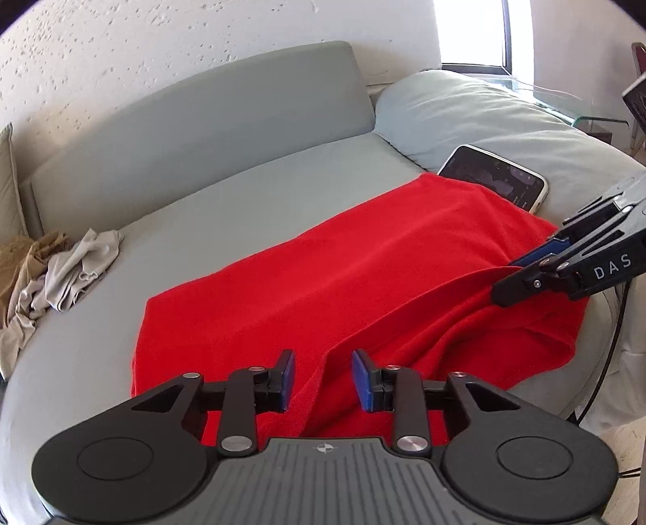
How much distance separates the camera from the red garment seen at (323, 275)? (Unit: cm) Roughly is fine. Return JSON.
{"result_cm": 27}
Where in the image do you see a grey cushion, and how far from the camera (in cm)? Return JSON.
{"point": [484, 117], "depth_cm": 40}
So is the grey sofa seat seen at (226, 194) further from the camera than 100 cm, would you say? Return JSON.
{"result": false}
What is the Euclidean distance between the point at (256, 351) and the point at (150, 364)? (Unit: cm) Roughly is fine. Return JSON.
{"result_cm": 9}
